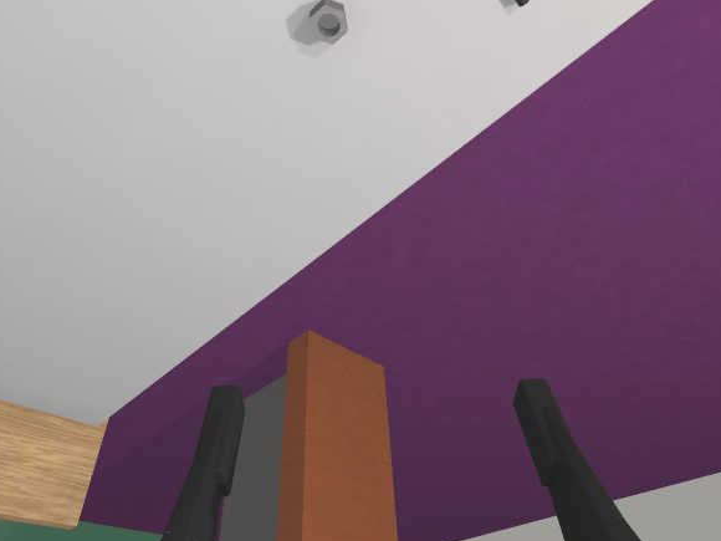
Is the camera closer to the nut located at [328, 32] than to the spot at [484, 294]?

yes

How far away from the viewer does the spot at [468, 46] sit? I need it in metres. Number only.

0.31

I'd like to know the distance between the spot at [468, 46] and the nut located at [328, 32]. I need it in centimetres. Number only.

8

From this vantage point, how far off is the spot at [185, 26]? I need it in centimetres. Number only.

29

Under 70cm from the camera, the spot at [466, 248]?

no

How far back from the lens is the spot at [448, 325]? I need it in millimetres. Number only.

2095

